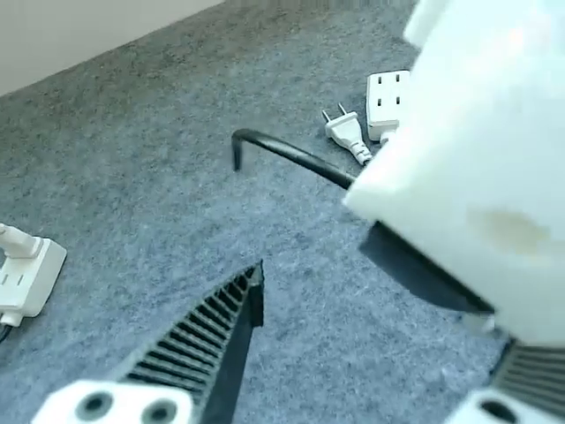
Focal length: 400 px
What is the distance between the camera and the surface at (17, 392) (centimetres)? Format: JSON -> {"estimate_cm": 23.0}
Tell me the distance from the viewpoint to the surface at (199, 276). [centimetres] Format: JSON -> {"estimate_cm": 24.5}
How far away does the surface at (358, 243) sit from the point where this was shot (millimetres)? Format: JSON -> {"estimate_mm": 234}
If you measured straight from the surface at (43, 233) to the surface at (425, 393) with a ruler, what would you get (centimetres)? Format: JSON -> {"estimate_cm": 27.3}
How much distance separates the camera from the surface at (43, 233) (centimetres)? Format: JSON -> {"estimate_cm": 29.3}
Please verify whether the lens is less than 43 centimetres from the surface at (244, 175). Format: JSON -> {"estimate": true}
